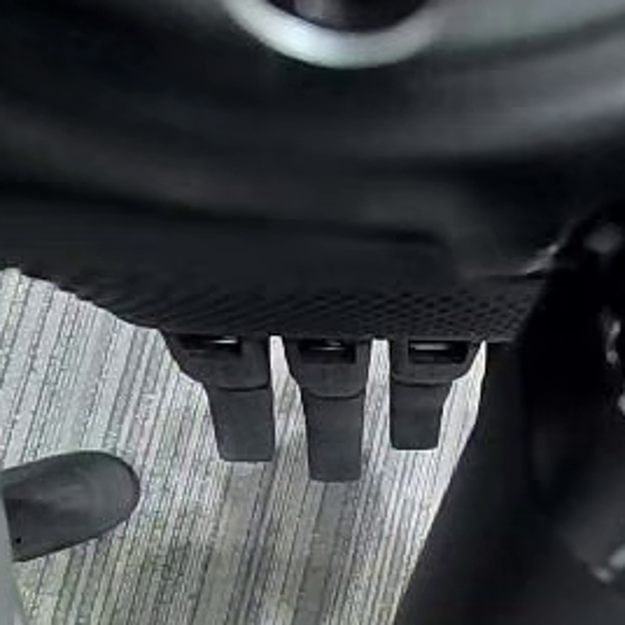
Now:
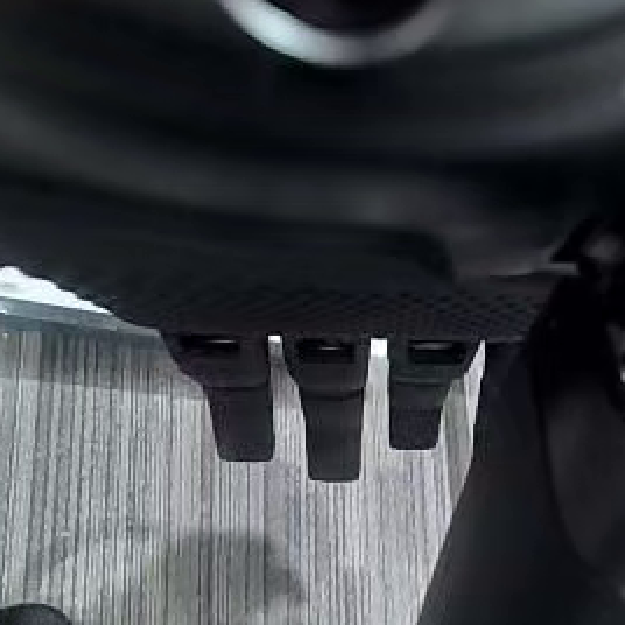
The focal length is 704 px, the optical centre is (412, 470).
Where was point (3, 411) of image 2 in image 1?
hidden
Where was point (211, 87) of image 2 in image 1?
on the gripper
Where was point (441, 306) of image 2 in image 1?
on the gripper
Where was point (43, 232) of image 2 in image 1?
on the gripper
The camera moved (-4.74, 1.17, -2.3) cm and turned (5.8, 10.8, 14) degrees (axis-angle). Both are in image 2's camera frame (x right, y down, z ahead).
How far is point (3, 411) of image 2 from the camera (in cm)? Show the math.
Match in image 1: hidden, so can't triangulate
Depth ≈ 52.6 cm
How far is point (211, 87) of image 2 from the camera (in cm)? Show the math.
Match in image 1: it moves with the camera, so can't triangulate
Depth ≈ 5.1 cm
